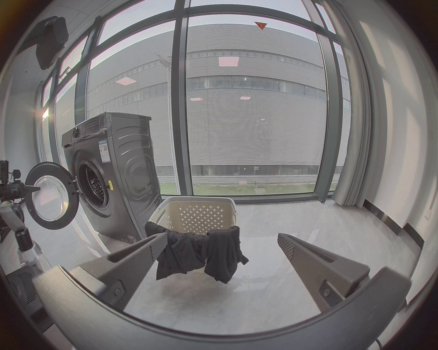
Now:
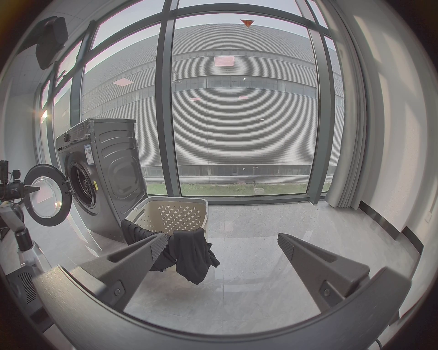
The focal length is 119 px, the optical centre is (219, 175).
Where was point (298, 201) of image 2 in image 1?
[306, 200]
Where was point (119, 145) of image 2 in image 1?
[135, 142]
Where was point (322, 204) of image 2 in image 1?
[329, 203]
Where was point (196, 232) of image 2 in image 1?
[232, 230]
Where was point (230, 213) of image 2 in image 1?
[244, 212]
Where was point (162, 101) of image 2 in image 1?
[178, 98]
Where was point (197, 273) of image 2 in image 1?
[228, 272]
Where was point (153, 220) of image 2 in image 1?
[172, 221]
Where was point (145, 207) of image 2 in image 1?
[166, 207]
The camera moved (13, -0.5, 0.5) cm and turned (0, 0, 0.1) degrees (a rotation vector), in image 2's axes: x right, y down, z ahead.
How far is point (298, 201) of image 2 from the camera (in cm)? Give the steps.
Same point in image 1: (306, 200)
Lens distortion: too large to triangulate
Depth: about 113.5 cm
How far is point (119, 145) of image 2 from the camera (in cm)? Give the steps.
Same point in image 1: (135, 142)
Lens distortion: too large to triangulate
Depth: about 60.1 cm
